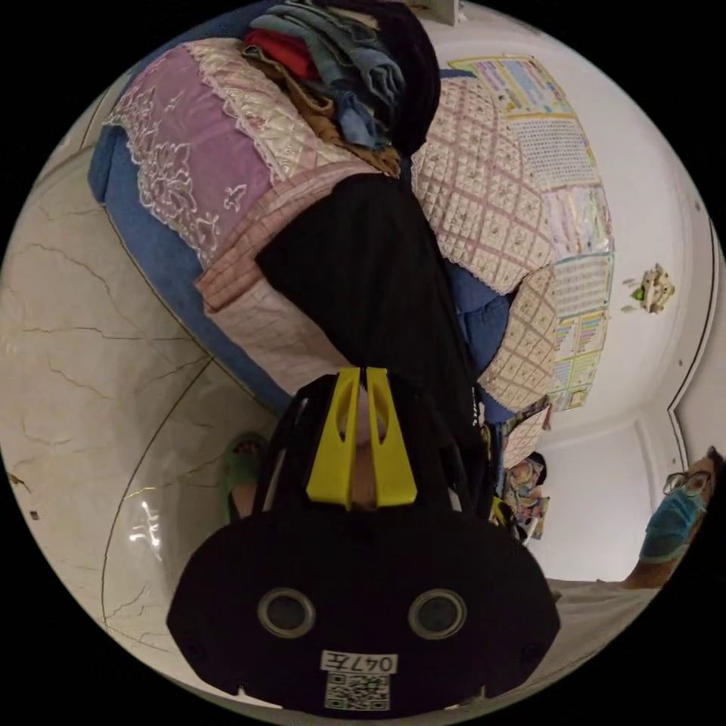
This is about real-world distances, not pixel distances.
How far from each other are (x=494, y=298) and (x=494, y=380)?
0.63m

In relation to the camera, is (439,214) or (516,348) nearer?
(439,214)

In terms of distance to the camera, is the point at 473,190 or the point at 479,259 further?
the point at 479,259

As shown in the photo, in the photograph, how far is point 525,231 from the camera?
2.715ft

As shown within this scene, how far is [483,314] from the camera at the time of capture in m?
1.21

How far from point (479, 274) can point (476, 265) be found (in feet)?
0.21

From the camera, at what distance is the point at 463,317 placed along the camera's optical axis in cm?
126.6

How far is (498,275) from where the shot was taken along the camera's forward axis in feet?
3.27

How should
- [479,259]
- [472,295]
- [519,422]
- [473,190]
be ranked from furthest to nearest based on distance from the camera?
[519,422]
[472,295]
[479,259]
[473,190]

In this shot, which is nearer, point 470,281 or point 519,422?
point 470,281

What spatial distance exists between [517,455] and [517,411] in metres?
1.10

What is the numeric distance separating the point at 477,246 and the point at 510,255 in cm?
24.4

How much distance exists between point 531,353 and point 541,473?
2.64 meters

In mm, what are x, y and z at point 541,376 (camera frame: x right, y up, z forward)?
(1559, -72, 1501)

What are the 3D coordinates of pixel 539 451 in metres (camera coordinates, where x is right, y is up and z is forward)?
(3.010, -1.428, 2.759)

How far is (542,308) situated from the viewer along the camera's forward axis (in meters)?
1.13

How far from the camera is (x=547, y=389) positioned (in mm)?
1641

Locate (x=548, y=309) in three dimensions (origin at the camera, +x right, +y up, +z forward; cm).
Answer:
(130.0, 41.7, 113.7)

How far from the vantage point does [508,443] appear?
79.67 inches

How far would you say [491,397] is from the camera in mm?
1580

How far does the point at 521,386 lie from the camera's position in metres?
1.52

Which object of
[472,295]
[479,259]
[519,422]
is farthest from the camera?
[519,422]

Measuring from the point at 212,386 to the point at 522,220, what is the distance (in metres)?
1.65
